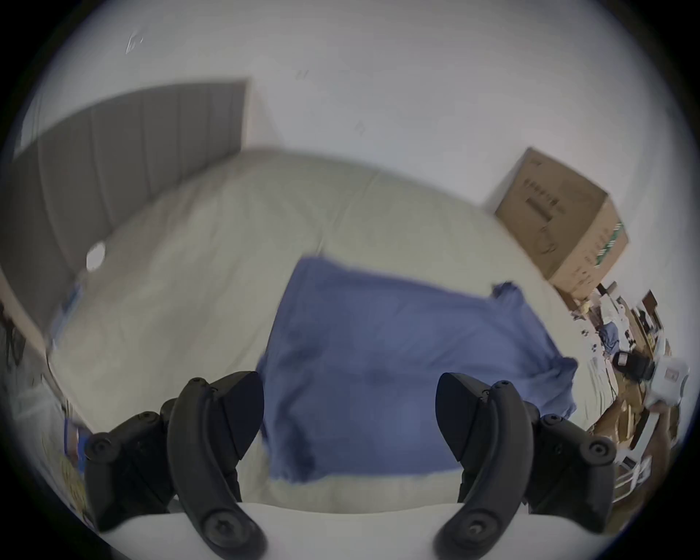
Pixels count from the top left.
**whether pixel [227, 145] is farther from the viewer than pixel [413, 169]
Reply YES or NO.**
NO.

**whether pixel [295, 297] is farther from the viewer than pixel [183, 177]
Reply YES or NO.**
NO.

**whether pixel [399, 296] is farther from the viewer than pixel [475, 244]
Reply YES or NO.**
NO.

**How far are pixel [295, 297] and pixel [215, 312] from each other in centimeters?**
12.2 cm.

**What depth does the camera see pixel [215, 312] at in centimeters?**
25.3 cm.

**Roughly how far is pixel [183, 177] from pixel [413, 169] in the actual scene in centimeters?**
103.3 cm.

**How far would I have to move to get from pixel [475, 244] to pixel [227, 145] in a straight line in centimeters?**
107.5 cm.

